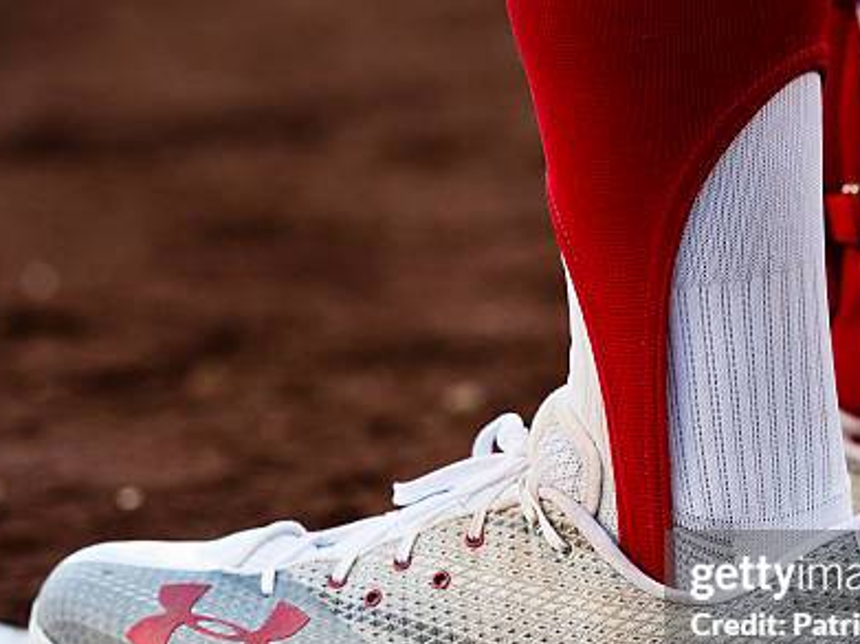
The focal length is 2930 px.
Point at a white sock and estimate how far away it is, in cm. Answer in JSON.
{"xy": [757, 335], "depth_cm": 98.0}
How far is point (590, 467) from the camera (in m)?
0.997
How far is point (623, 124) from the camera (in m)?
0.959
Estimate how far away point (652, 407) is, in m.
0.979
